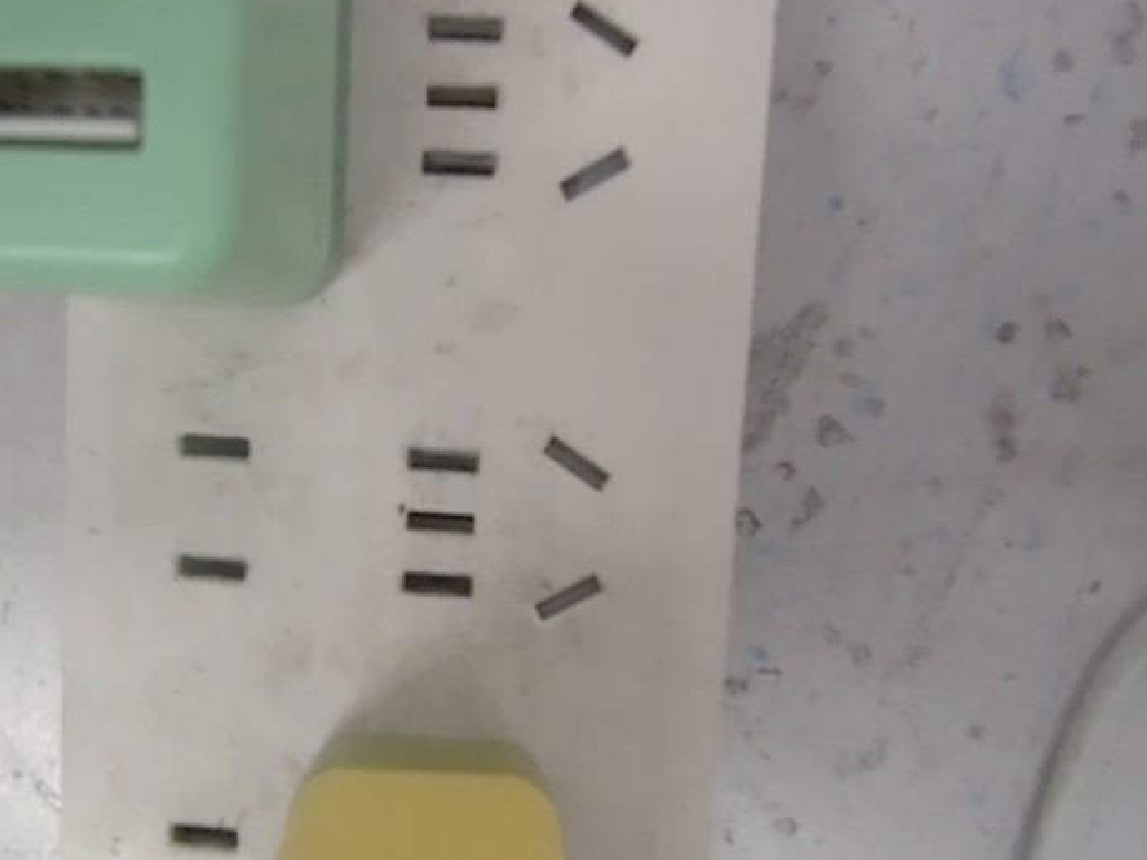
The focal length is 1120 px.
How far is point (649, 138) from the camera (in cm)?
11.6
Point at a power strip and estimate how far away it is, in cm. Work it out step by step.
Position in the image: (401, 488)
Edges: (69, 347), (744, 356)
Apparent span = √((744 - 69)² + (356 - 347)²) = 675 px
Real span ≈ 7.4 cm
Depth = focal length · real span / apparent span = 1120 · 7.4 / 675 = 12.3 cm
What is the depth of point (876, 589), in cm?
14.7
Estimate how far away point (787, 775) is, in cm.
15.1
